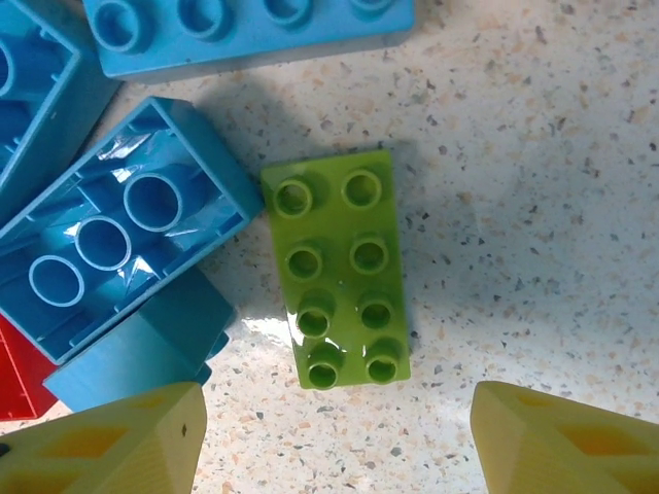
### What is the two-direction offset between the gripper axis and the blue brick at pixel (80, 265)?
60 millimeters to the left, 28 millimeters up

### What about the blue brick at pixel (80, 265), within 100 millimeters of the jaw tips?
yes

